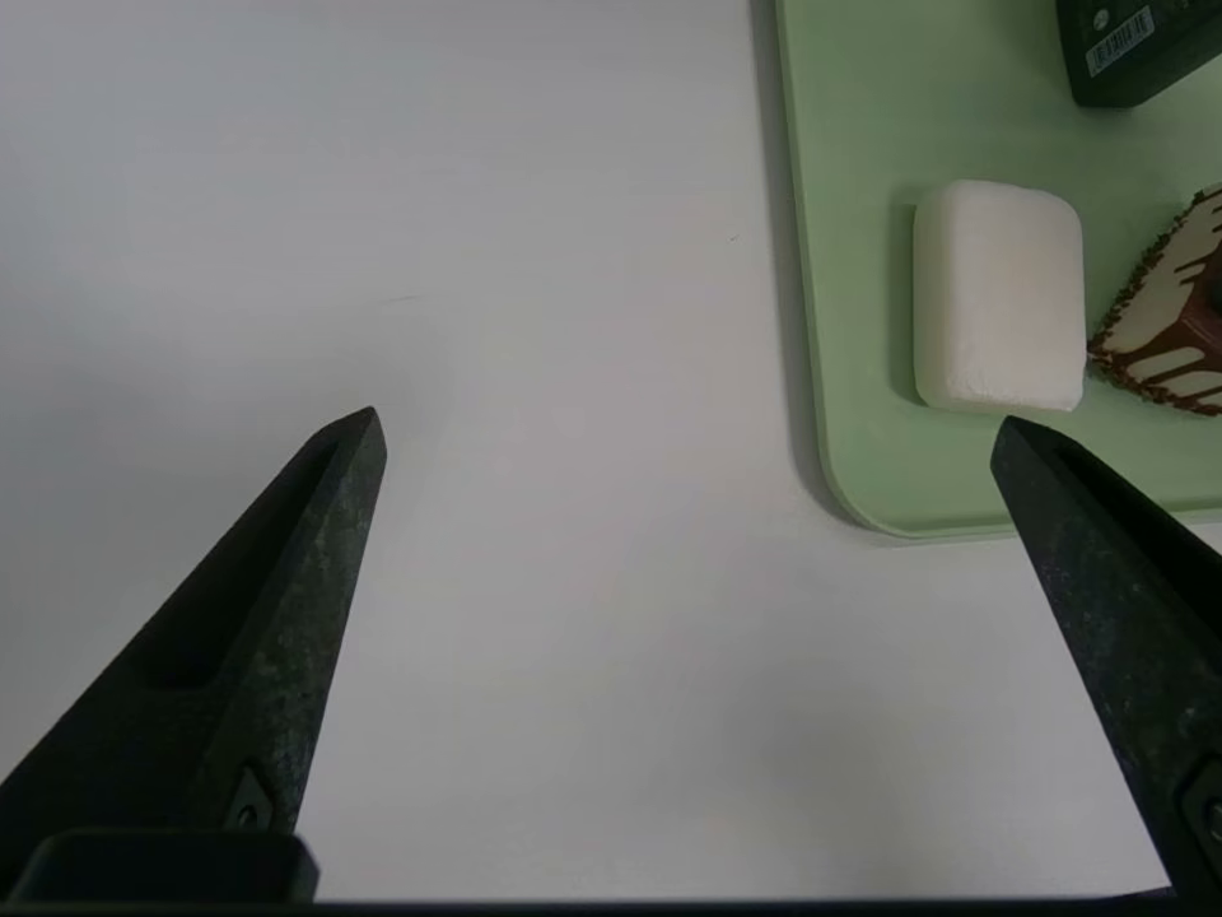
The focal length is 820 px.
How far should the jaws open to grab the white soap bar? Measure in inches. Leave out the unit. 2.5
